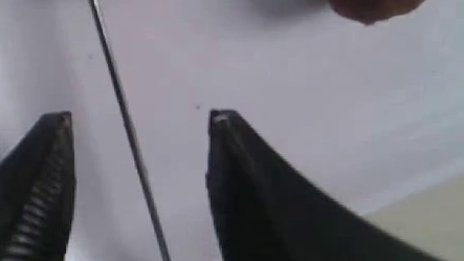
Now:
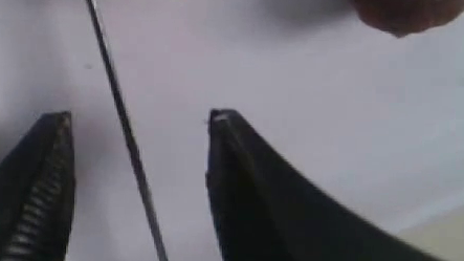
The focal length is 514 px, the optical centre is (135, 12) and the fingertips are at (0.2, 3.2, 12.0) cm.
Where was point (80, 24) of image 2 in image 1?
[82, 18]
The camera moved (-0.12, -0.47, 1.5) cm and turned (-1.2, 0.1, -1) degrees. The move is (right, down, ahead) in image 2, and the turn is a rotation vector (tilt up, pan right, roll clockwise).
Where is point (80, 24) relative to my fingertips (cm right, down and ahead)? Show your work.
In image 1: (82, 18)
Lens distortion: small
Without the rotation = (82, 18) rotated by (1.2, -0.1, 1) degrees = (81, 6)
Disparity in y = 6 - 24 = -18 px
Pixels from centre = 6 - 12 = -6 px
Depth = (focal length · move down - pixels from centre · move ahead) / disparity = (514 · (-0.47) - (-6) · 1.5) / (-18) = (-241.58 - (-9)) / (-18) = -232.58 / (-18) = 12.9 cm
Right of the camera = (x - centre x) · depth / focal length = (80 - 135) · 12.9 / 514 = -1.4 cm
Down from the camera = (y - centre y) · depth / focal length = (24 - 12) · 12.9 / 514 = 0.3 cm
Offset = (right, down, depth) - fingertips = (-1.4, 0.3, 12.9) - (0.2, 3.2, 12.0) = (-1.6, -2.9, 0.9) cm
Would closing now pinch that exact spot? no
